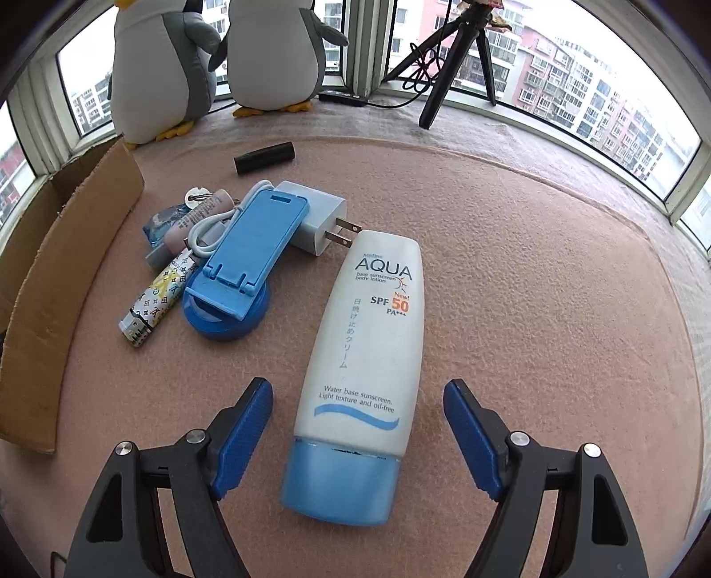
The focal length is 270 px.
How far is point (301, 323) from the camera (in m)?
0.14
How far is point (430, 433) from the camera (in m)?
0.12
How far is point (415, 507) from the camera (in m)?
0.10
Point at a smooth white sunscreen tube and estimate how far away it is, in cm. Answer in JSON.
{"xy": [365, 351], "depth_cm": 10.6}
